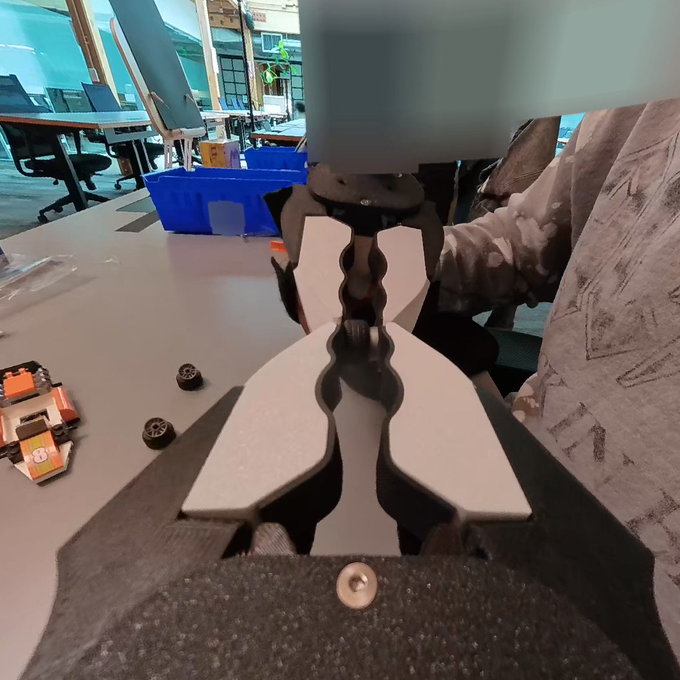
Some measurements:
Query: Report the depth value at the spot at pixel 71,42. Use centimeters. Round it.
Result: Looks like 500 cm.
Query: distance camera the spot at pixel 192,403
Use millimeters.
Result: I'd say 298 mm.
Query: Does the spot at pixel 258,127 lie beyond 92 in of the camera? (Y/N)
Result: Y.
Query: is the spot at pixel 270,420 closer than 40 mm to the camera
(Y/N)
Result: N.
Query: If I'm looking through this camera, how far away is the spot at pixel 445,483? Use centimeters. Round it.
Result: It's about 7 cm away.
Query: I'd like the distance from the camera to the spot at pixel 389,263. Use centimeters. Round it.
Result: Approximately 17 cm.
